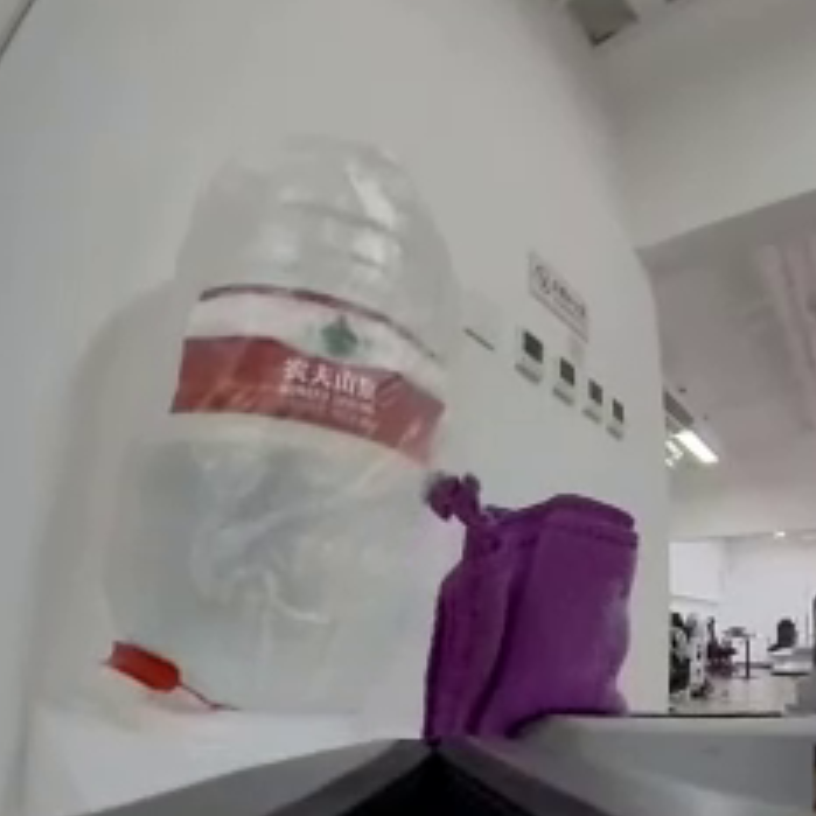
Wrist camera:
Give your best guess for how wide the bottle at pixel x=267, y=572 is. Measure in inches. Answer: 7.3 in
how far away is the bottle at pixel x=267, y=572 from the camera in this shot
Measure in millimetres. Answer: 307 mm
